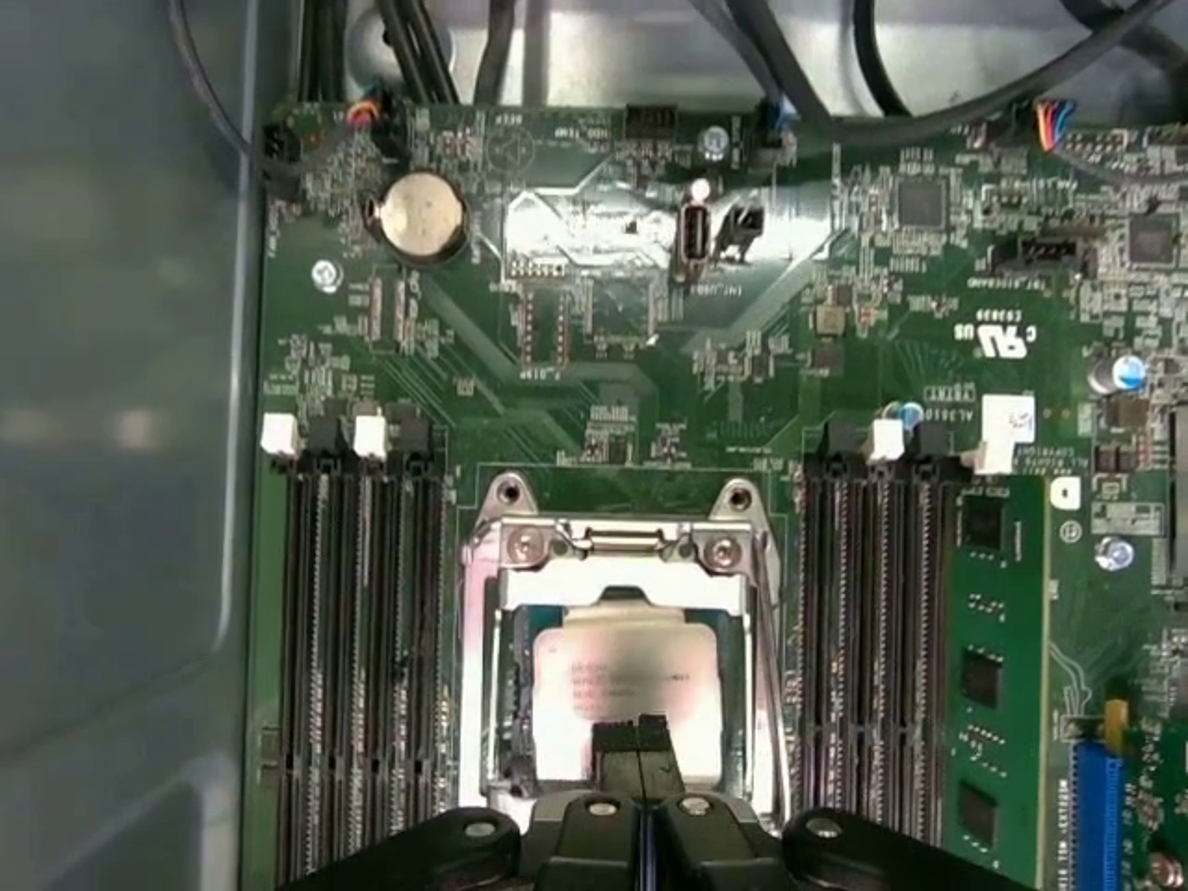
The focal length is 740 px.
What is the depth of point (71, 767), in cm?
12.1
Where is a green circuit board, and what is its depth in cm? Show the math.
Pixel: (600, 366)
Endpoints: (257, 499), (1174, 499)
Apparent span = 1174 - 257 = 917 px
True span ≈ 22.4 cm
Distance = focal length × true span / apparent span = 740 × 22.4 / 917 = 18.1 cm
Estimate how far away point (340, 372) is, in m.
0.180
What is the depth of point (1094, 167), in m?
0.182
